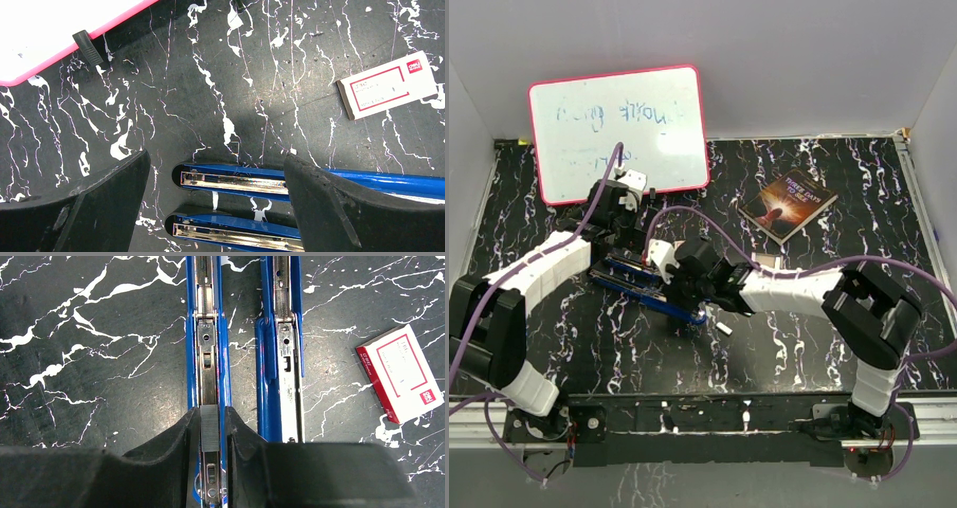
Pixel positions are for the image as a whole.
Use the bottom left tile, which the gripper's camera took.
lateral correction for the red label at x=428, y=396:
right
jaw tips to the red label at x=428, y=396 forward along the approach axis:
20 mm
